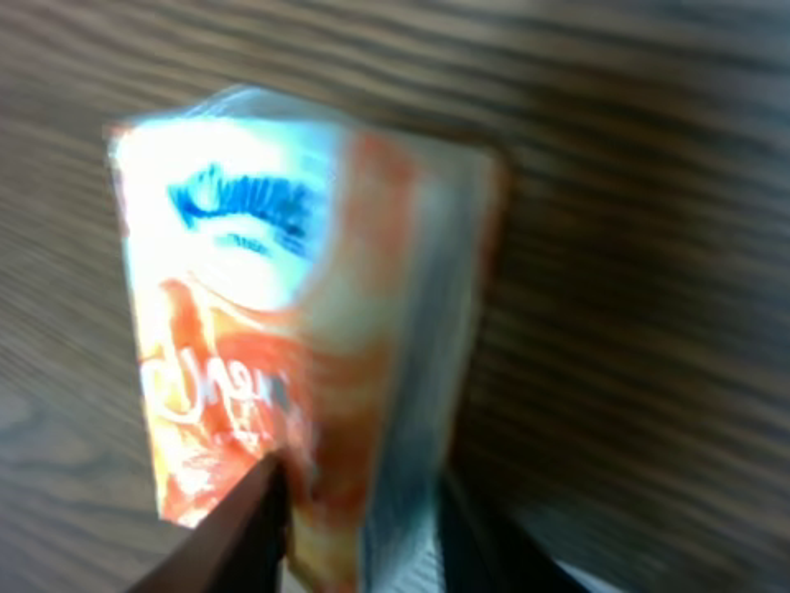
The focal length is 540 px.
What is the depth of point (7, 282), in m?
0.147
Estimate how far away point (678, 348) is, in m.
0.075
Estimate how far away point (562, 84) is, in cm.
7.5
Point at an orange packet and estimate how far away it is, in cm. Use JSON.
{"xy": [300, 313], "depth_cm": 7.0}
